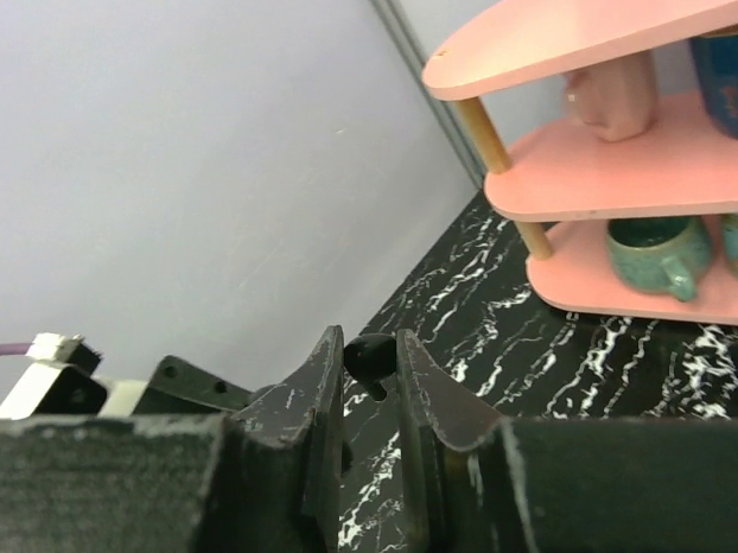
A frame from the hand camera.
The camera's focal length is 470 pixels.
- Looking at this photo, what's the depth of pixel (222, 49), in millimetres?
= 655
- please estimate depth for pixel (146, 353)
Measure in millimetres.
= 705
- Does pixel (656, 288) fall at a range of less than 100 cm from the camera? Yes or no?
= yes
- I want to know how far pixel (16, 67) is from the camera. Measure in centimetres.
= 54.4
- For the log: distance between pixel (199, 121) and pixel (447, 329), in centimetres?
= 48.1
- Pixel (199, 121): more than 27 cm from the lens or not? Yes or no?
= yes
